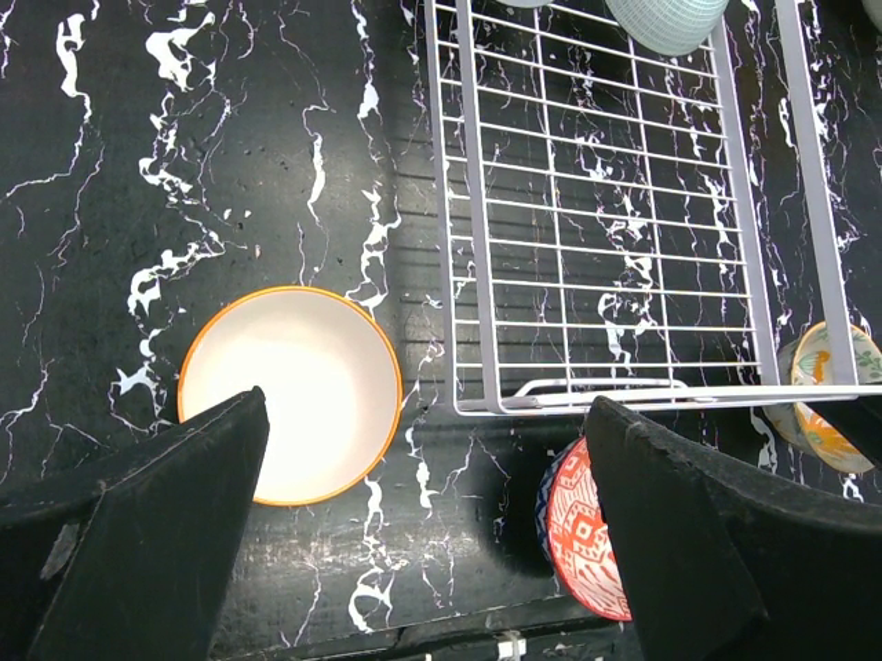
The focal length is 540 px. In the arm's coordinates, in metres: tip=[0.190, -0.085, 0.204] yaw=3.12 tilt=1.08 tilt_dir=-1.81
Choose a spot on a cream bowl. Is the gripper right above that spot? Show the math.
Cream bowl: pixel (296, 393)
Where the gripper would land: (318, 413)
Gap right in the picture: about -0.011 m
Gap up in the picture: about 0.012 m
Picture right, in the arm's axes = (cos(yaw), sin(yaw)) = (cos(3.12), sin(3.12)) = (-1.000, 0.022)
Picture up, in the arm's axes = (-sin(yaw), cos(yaw)) = (-0.022, -1.000)
Move = gap right * picture right + gap up * picture up = -0.011 * (-1.000, 0.022) + 0.012 * (-0.022, -1.000) = (0.011, -0.012) m
Goal = tip + move = (0.190, -0.085) + (0.011, -0.012) = (0.201, -0.097) m
Length of the move = sqrt(0.011^2 + (-0.012)^2) = 0.016 m
Lined up (within 0.02 m)? 0.016 < 0.02, so yes
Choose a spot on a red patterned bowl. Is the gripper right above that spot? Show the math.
Red patterned bowl: pixel (586, 544)
Where the gripper would land: (318, 413)
Gap right in the picture: about 0.186 m
Gap up in the picture: about -0.086 m
Picture right, in the arm's axes = (cos(yaw), sin(yaw)) = (cos(3.12), sin(3.12)) = (-1.000, 0.022)
Picture up, in the arm's axes = (-sin(yaw), cos(yaw)) = (-0.022, -1.000)
Move = gap right * picture right + gap up * picture up = 0.186 * (-1.000, 0.022) + (-0.086) * (-0.022, -1.000) = (-0.184, 0.090) m
Goal = tip + move = (0.190, -0.085) + (-0.184, 0.090) = (0.006, 0.005) m
Length of the move = sqrt((-0.184)^2 + 0.090^2) = 0.205 m
Lined up (within 0.02 m)? 0.205 >= 0.02, so no
